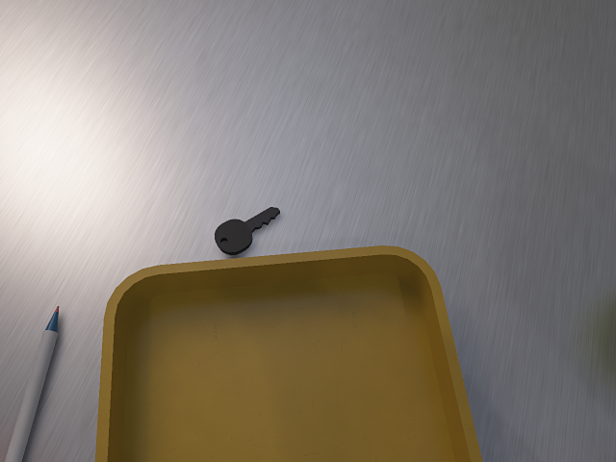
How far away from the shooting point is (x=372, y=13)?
416mm

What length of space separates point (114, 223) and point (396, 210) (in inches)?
6.44

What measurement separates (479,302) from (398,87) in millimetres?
157

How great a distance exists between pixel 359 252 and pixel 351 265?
1.1 cm

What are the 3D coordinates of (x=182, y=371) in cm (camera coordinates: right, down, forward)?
(-6.3, 7.0, 28.6)

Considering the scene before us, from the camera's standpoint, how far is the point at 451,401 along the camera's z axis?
0.266 metres

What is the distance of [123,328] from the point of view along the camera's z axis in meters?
0.287

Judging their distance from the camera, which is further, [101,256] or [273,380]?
[101,256]

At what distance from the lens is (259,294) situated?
1.005 ft

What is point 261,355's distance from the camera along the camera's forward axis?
29.0cm

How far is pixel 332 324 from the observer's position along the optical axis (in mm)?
299

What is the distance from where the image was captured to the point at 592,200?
13.55 inches

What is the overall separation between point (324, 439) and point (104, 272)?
0.484 ft

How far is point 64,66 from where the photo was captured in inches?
15.09

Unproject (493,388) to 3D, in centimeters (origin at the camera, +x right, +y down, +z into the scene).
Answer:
(9.4, 7.9, 28.9)

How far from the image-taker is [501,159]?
357 millimetres

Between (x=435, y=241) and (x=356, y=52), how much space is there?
152mm

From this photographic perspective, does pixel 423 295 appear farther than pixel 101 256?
No

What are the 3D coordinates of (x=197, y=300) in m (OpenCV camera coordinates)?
(-0.059, 0.037, 0.304)

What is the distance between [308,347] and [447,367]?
0.070 m

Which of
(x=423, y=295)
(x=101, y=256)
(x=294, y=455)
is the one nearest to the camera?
(x=294, y=455)

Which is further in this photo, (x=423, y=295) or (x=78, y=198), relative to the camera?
(x=78, y=198)

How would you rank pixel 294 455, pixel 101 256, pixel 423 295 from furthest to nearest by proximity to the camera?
pixel 101 256 → pixel 423 295 → pixel 294 455
